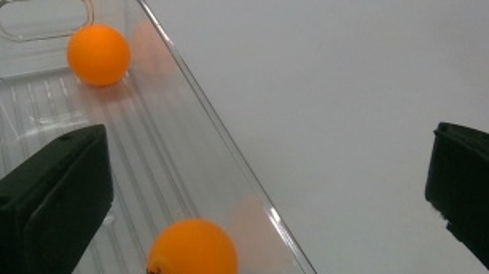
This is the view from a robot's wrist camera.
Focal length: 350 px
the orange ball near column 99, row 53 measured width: 3.8 centimetres.
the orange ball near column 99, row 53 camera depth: 21.7 centimetres.
